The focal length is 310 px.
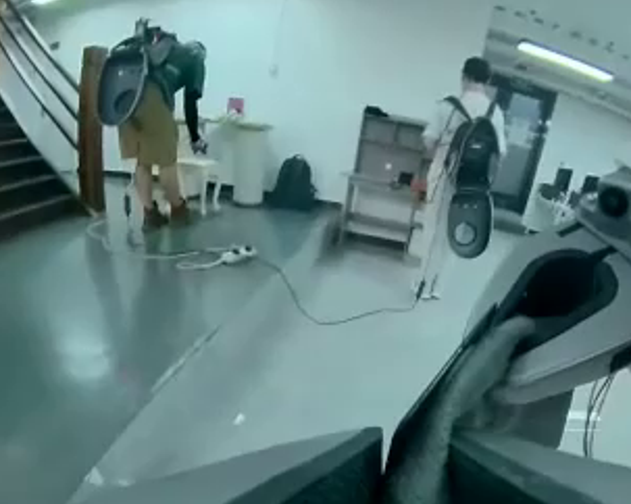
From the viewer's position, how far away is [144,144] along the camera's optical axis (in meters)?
1.970

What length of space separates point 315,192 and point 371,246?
2.565 feet

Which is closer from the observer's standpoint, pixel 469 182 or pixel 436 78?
pixel 469 182

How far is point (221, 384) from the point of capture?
4.005ft

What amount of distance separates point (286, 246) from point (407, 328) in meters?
0.939

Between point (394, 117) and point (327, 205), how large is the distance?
1.077 meters

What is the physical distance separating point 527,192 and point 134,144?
5743mm

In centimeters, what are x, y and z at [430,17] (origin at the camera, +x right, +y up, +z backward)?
(92.7, 221.0, -244.9)

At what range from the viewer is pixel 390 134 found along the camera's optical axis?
279.4cm

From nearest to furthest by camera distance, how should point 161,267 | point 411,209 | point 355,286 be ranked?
point 161,267 < point 355,286 < point 411,209

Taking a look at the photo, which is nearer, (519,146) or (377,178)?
(377,178)

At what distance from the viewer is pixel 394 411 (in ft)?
4.039

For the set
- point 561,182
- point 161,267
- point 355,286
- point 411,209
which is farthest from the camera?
point 561,182

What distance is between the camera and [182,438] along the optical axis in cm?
96.0

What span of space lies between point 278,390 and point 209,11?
11.955ft

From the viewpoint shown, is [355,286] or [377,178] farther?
[377,178]

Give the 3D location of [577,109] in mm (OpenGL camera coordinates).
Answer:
(4251, 2601, -3935)

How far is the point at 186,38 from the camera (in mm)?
3102

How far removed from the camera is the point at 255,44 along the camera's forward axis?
294.5 centimetres

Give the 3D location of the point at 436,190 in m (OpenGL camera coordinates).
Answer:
(0.753, 0.407, -1.891)

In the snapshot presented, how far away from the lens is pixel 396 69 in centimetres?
267.6

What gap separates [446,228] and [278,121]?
2.030 meters

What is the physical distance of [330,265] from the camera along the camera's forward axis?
2.623 m
